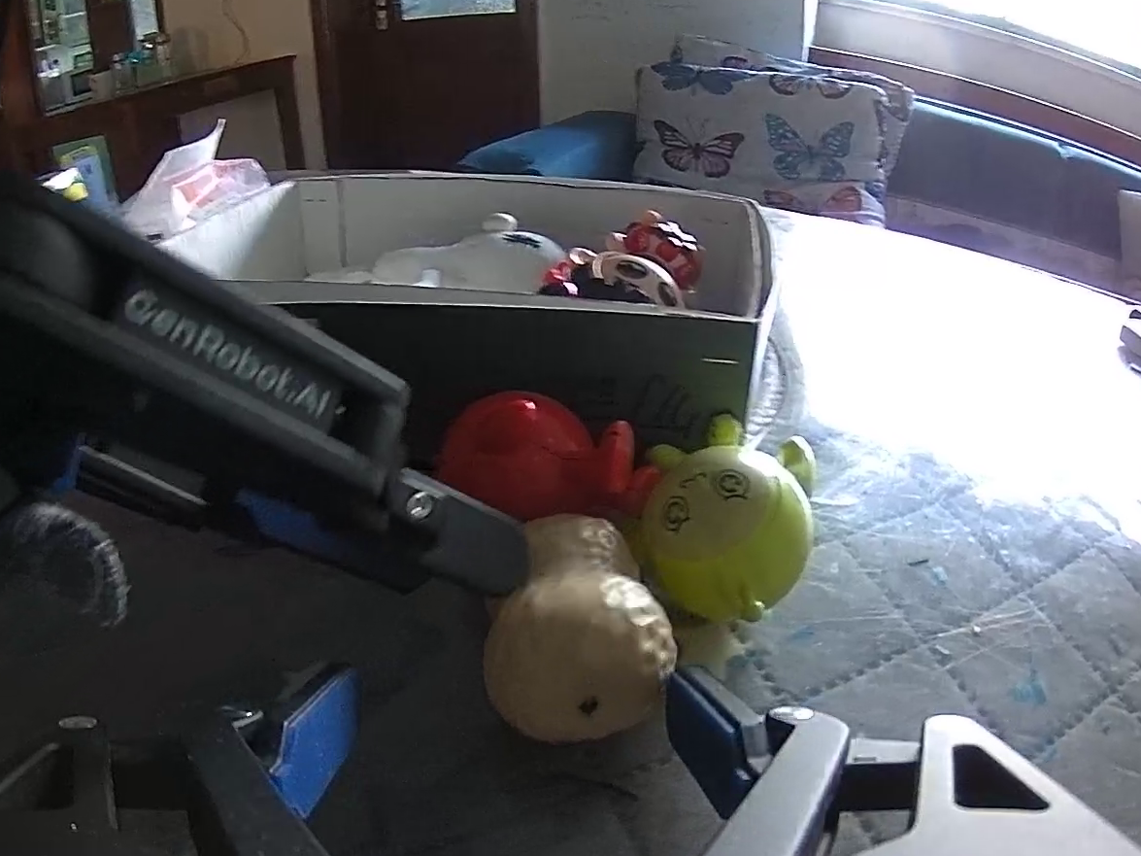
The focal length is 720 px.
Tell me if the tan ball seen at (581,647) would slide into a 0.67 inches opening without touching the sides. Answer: No
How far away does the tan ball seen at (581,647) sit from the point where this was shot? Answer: 5.4 inches
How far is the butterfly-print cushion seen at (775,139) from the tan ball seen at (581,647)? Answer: 63.9 inches
